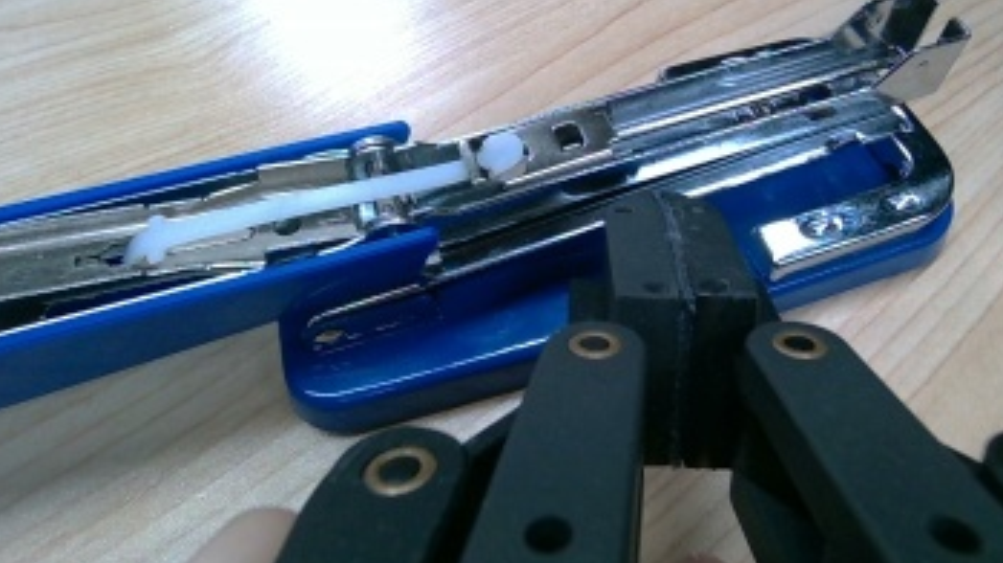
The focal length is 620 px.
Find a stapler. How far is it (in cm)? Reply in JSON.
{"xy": [406, 245], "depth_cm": 9.1}
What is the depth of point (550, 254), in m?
0.106
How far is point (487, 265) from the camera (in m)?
0.103
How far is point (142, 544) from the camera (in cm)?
9.6
